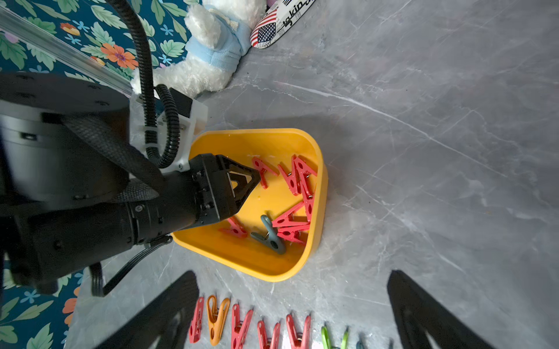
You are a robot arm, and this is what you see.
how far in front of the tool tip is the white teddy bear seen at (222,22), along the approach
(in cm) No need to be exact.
~33 cm.
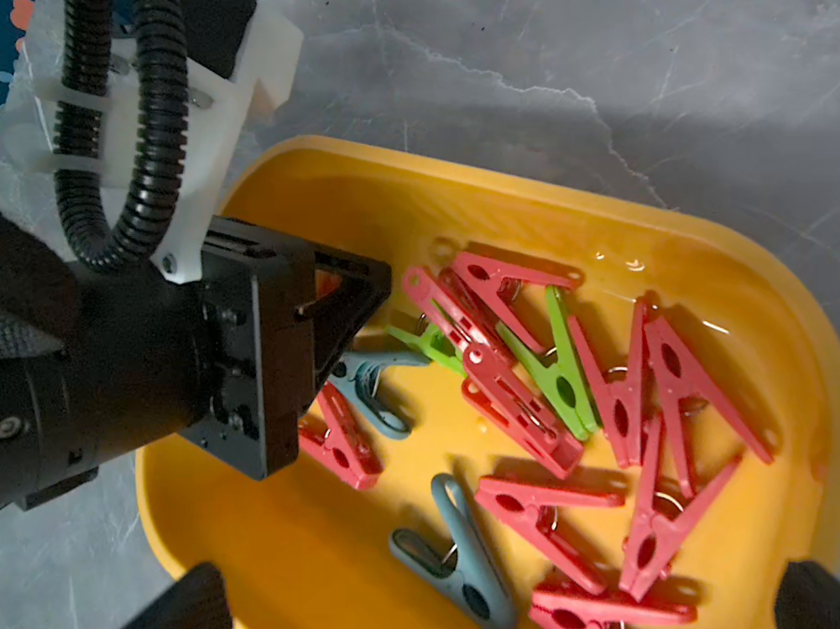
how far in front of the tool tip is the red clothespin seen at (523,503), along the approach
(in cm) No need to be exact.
~9 cm.
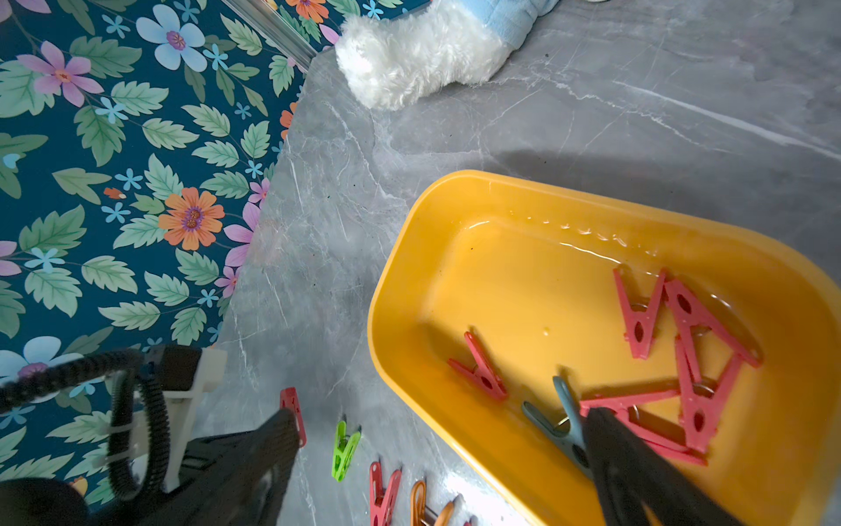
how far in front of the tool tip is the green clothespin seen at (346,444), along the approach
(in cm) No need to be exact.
~13 cm.
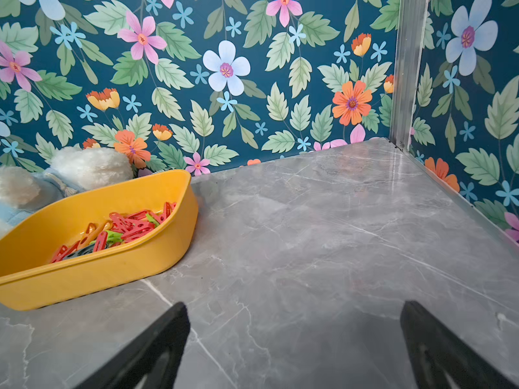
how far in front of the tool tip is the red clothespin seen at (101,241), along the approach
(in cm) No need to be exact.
~19 cm.
